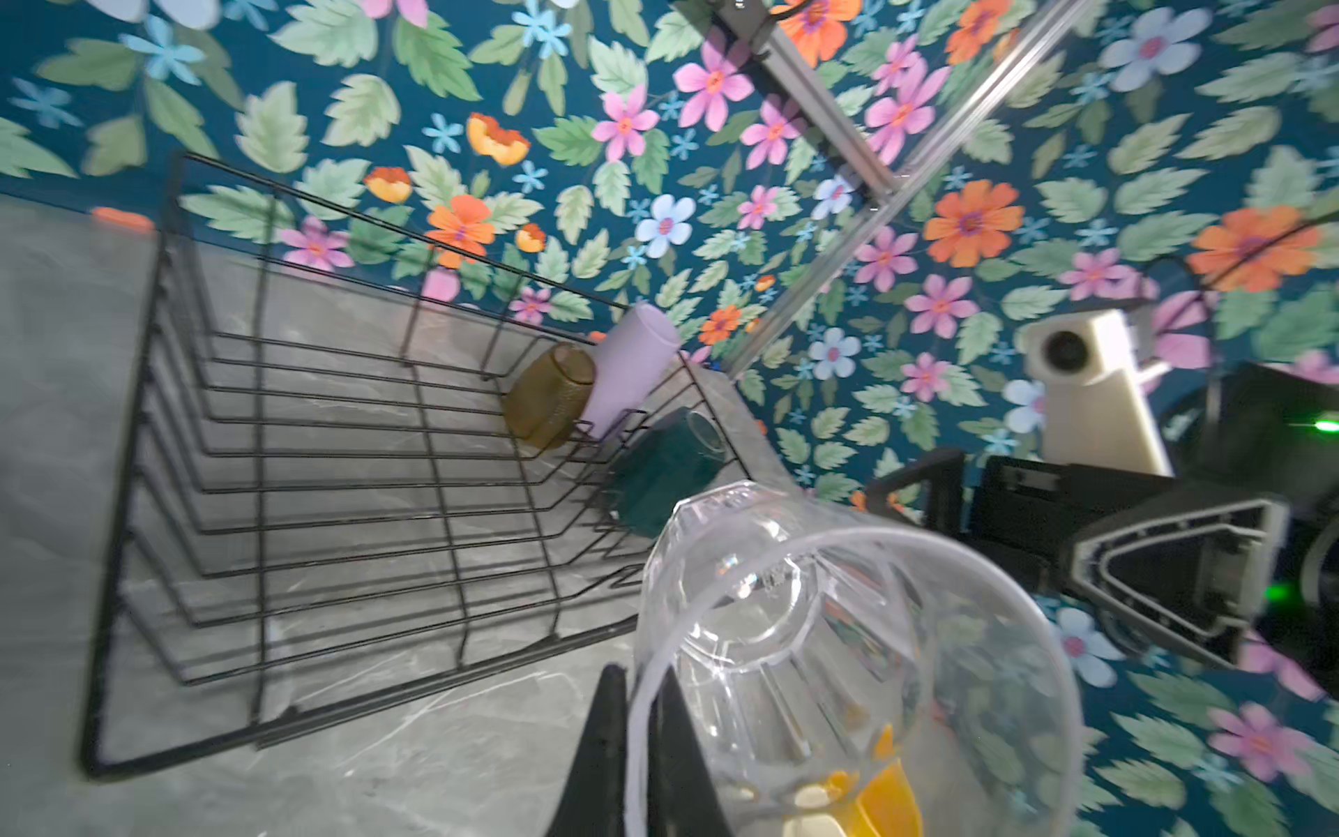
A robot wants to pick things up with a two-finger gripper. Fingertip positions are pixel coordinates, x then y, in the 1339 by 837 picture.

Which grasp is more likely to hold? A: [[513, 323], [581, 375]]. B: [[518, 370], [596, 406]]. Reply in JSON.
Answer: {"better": "B", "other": "blocked"}

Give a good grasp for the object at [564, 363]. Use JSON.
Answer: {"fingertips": [[523, 360], [593, 414]]}

